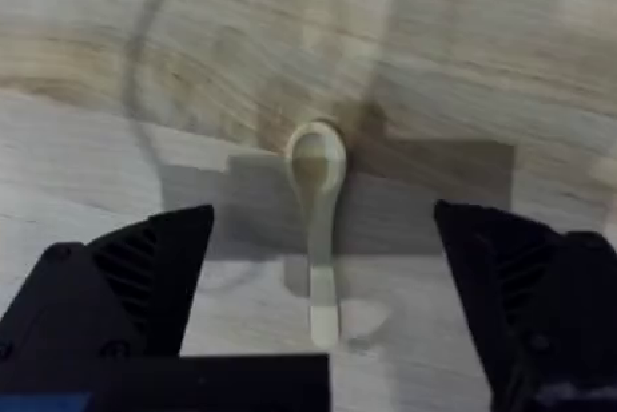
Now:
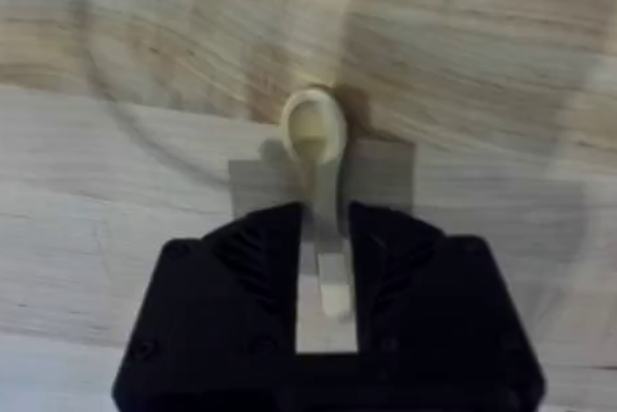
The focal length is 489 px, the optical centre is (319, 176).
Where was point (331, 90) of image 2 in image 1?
[335, 125]
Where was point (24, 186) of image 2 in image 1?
[40, 193]
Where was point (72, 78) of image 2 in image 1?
[99, 95]
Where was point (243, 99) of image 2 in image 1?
[253, 127]
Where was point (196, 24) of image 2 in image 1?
[218, 56]
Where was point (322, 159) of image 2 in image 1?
[321, 189]
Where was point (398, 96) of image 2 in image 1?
[397, 136]
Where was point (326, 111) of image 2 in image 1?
[329, 144]
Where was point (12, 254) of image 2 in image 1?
[19, 258]
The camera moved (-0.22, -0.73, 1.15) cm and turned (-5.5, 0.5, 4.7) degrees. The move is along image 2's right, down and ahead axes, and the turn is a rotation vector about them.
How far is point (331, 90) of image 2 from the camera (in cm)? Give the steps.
Match in image 1: (335, 125)
Lens distortion: small
With the camera's turn undone = (335, 125) rotated by (5.5, -0.5, -4.7) degrees = (325, 76)
Shift in y = 76 - 90 = -14 px
Pixels from centre = 76 - 176 = -100 px
Depth = (focal length * move down - pixels from centre * move ahead) / shift = (489 * (-0.73) - (-100) * 1.15) / (-14) = (-356.97 - (-115)) / (-14) = -241.97 / (-14) = 17.3 cm
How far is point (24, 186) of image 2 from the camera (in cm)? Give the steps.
Match in image 1: (40, 193)
Lens distortion: small
With the camera's turn undone = (40, 193) rotated by (5.5, -0.5, -4.7) degrees = (35, 169)
Shift in y = 169 - 186 = -17 px
Pixels from centre = 169 - 176 = -7 px
Depth = (focal length * move down - pixels from centre * move ahead) / shift = (489 * (-0.73) - (-7) * 1.15) / (-17) = (-356.97 - (-8.05)) / (-17) = -348.92 / (-17) = 20.5 cm
